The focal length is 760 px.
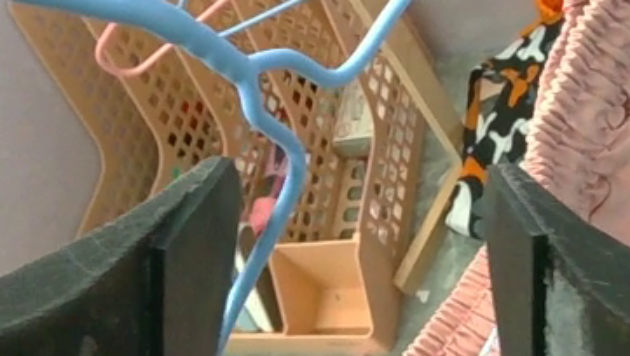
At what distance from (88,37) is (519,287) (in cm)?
77.7

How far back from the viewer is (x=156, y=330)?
0.336 feet

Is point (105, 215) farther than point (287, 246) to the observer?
Yes

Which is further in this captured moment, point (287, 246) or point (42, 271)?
point (287, 246)

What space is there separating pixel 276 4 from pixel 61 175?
0.913 feet

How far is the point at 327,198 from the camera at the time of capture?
75.3 centimetres

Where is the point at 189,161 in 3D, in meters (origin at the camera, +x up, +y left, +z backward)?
(0.020, 0.132, -0.833)

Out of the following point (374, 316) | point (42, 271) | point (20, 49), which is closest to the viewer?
point (42, 271)

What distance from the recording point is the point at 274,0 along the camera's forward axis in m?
0.739

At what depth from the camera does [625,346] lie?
0.063m

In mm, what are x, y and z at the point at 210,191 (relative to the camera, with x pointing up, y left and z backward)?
(-2, 17, -128)

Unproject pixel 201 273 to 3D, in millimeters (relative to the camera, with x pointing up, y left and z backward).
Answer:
(-15, 17, -124)

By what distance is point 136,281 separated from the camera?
0.096 metres

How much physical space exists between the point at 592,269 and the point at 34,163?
74.8 cm

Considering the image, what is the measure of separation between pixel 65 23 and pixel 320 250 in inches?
14.82

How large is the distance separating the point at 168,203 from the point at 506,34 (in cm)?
69.3

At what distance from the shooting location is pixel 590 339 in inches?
2.89

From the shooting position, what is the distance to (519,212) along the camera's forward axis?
0.112 m

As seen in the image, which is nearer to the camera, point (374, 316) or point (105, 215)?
point (374, 316)

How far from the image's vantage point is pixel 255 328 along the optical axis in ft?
2.262

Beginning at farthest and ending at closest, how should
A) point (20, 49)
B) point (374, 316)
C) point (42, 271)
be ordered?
point (20, 49)
point (374, 316)
point (42, 271)

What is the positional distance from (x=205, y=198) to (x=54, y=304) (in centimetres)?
4.6

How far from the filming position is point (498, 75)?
2.112 feet
